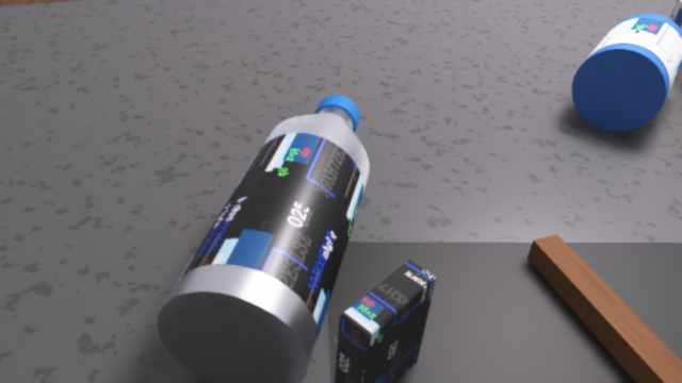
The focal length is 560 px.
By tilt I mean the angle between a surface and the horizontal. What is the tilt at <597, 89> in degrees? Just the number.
90
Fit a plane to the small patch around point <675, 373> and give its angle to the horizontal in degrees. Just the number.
0
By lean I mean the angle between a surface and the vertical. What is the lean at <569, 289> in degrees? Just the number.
1
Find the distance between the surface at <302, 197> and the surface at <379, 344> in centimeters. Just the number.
8
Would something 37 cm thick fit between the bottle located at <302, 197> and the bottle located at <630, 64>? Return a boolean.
false
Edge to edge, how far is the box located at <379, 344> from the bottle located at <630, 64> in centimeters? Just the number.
29
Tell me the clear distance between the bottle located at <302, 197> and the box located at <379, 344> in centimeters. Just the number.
1
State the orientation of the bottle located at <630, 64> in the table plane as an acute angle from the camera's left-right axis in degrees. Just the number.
55
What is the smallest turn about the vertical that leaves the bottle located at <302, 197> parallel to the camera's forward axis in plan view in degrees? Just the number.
10
